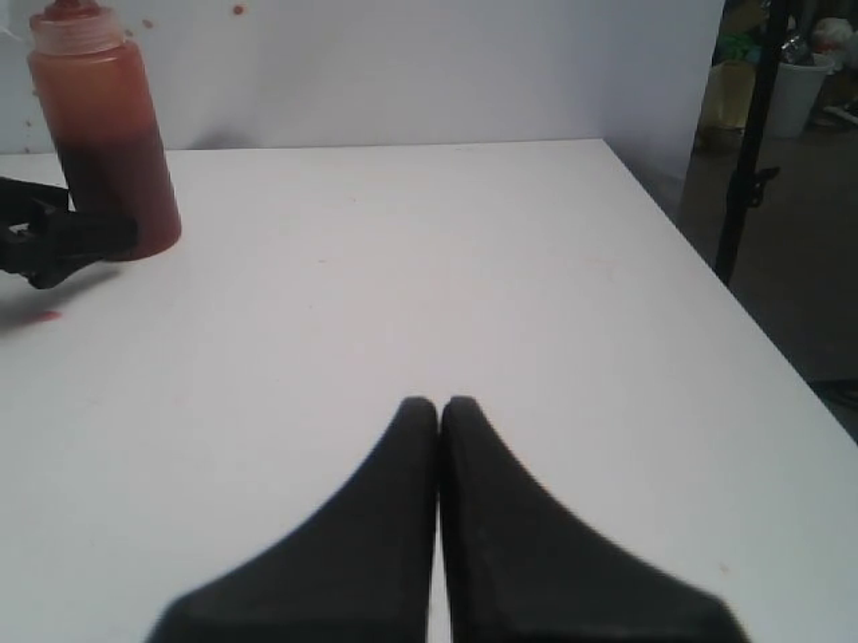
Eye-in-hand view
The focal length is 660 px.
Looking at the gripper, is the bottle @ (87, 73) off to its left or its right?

left

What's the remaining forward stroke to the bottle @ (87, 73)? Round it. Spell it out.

thirty-five centimetres

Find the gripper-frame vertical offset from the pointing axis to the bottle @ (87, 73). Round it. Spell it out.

up six centimetres

